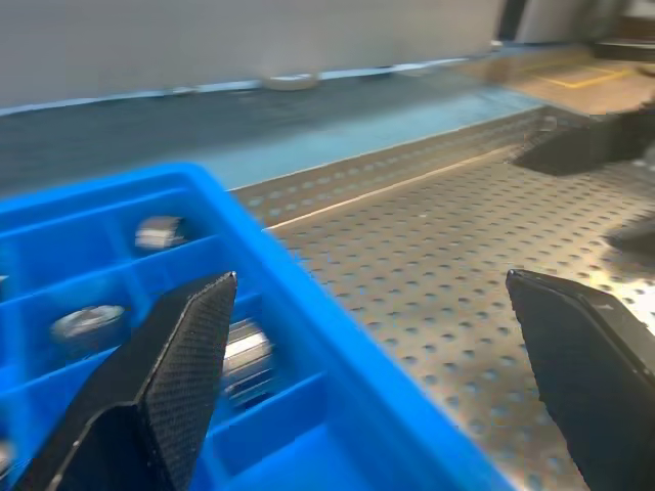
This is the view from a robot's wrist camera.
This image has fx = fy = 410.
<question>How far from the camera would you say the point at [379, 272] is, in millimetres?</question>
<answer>274 millimetres.</answer>
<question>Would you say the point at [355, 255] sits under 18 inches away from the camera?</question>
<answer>Yes.</answer>
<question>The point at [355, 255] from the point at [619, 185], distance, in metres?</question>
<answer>0.296 metres.</answer>
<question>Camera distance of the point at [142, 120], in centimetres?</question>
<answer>50.1 centimetres.</answer>
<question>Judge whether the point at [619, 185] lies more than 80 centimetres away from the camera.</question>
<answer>No.</answer>
